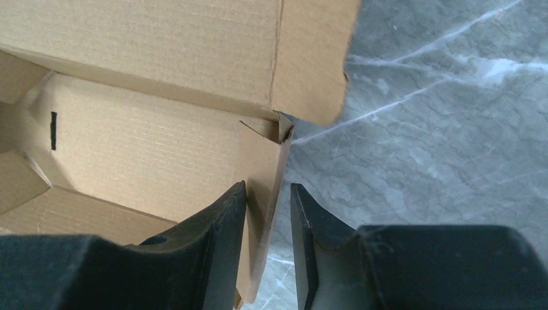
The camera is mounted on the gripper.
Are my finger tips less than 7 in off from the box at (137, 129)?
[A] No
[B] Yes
B
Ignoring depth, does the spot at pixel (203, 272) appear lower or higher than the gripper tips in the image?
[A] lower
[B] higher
A
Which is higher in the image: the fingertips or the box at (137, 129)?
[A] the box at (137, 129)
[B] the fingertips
A
